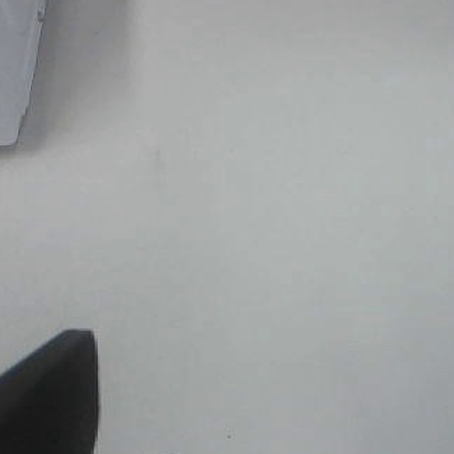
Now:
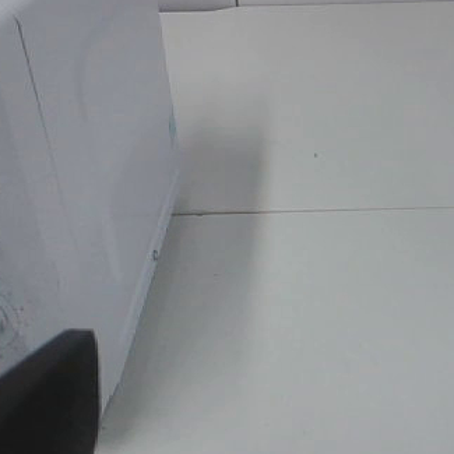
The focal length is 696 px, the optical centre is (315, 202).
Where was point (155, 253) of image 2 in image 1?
[40, 14]
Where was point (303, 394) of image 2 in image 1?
[179, 108]
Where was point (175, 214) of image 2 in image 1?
out of view
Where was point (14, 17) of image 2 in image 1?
out of view
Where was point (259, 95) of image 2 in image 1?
out of view
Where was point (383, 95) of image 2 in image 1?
out of view
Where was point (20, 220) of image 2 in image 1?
out of view
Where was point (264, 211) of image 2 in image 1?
out of view
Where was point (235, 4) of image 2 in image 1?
out of view
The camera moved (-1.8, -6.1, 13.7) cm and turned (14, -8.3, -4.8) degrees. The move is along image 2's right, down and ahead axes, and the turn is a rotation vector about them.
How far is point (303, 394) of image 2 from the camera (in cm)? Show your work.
Same point in image 1: (179, 108)
Lens distortion: small
With the camera's turn undone = (179, 108) rotated by (-14, 8.3, 4.8) degrees = (283, 273)
Disparity in y = 273 − 394 = -121 px
Pixels from centre = 273 − 202 = 71 px
Depth = (focal length × move down − pixels from centre × move ahead) ÷ disparity = (696 × (-6.1) − 71 × 13.7) ÷ (-121) = (-4245.6 − 972.7) ÷ (-121) = -5218.3 ÷ (-121) = 43.1 cm
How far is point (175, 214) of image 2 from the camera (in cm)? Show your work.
Same point in image 1: out of view, so can't triangulate
Depth ≈ 60.6 cm
